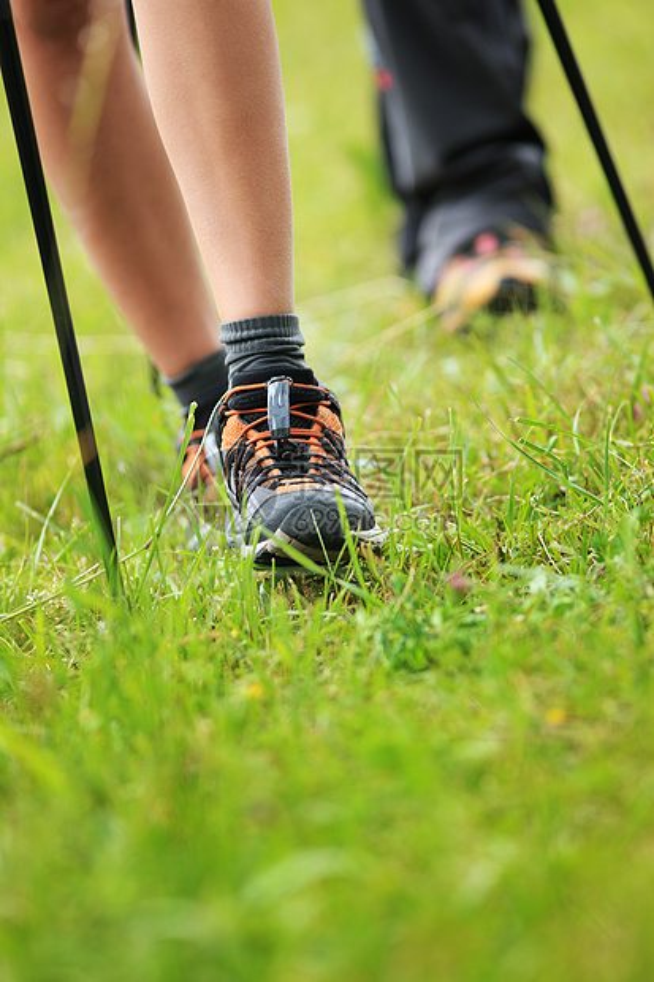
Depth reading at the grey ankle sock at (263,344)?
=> 917 millimeters
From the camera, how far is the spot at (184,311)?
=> 1114 millimeters
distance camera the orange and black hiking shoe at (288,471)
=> 930 millimeters
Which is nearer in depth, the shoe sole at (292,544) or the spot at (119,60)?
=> The shoe sole at (292,544)
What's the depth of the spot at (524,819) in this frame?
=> 662 millimeters
